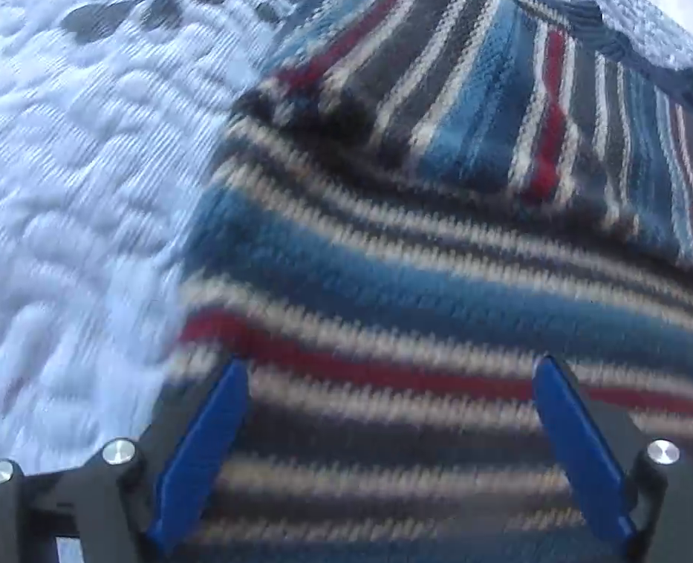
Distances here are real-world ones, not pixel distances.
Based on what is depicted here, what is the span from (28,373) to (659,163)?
0.32 m

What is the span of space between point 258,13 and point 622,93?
22.8 centimetres

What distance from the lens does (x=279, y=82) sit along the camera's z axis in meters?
0.16

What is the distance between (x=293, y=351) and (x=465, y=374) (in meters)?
0.06

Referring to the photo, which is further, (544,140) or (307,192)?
(544,140)

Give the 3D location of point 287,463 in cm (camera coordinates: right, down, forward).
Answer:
(-1.8, 5.5, 12.9)

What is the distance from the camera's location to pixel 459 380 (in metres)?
0.16

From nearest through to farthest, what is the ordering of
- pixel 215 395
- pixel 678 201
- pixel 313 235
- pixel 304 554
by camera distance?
1. pixel 215 395
2. pixel 304 554
3. pixel 313 235
4. pixel 678 201

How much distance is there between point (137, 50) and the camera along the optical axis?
0.15m

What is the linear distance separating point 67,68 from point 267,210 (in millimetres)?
99

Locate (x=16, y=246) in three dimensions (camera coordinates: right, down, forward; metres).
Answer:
(-0.104, -0.008, 0.116)

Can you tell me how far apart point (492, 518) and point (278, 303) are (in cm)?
10.5

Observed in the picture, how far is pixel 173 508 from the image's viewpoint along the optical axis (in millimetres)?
70

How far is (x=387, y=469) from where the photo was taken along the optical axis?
139 mm

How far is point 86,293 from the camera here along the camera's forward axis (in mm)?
124

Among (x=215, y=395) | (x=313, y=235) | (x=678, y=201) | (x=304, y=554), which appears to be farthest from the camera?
(x=678, y=201)

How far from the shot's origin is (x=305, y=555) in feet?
0.40

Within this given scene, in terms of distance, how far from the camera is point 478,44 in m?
0.21

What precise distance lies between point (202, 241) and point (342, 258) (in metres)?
0.05

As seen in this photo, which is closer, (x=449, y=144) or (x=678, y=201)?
(x=449, y=144)

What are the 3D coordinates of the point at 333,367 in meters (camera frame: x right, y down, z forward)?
(-0.004, 0.028, 0.146)

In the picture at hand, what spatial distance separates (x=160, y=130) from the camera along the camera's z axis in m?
0.15

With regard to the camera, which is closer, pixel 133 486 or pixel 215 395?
pixel 133 486
